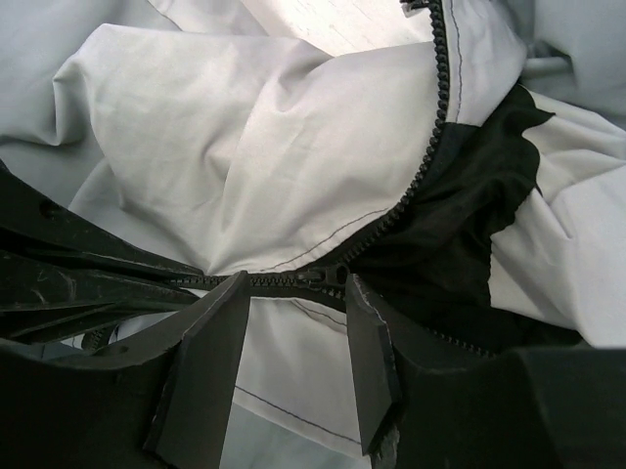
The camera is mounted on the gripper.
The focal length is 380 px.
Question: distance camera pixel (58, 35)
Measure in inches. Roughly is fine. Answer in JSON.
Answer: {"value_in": 7}

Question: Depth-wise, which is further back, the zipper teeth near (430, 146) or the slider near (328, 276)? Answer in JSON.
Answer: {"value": "slider"}

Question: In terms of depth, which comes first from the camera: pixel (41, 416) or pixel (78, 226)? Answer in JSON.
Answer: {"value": "pixel (41, 416)"}

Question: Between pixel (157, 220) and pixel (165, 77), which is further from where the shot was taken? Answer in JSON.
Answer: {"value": "pixel (157, 220)"}

